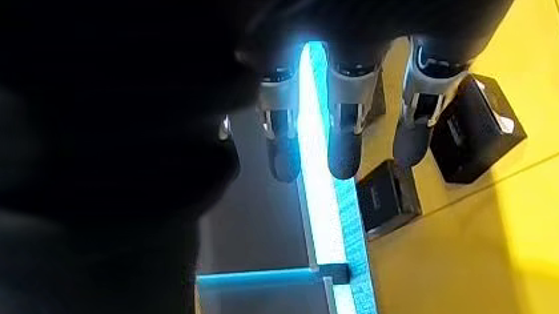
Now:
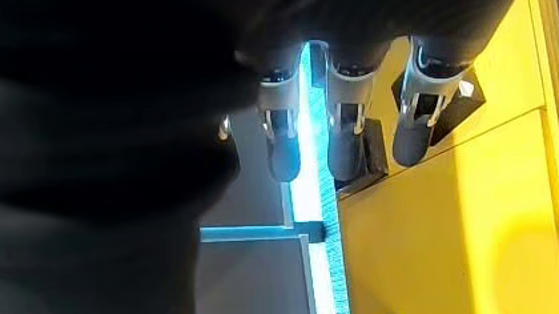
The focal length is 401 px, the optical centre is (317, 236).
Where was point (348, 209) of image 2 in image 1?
[377, 250]
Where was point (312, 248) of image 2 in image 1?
[337, 292]
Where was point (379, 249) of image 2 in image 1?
[419, 292]
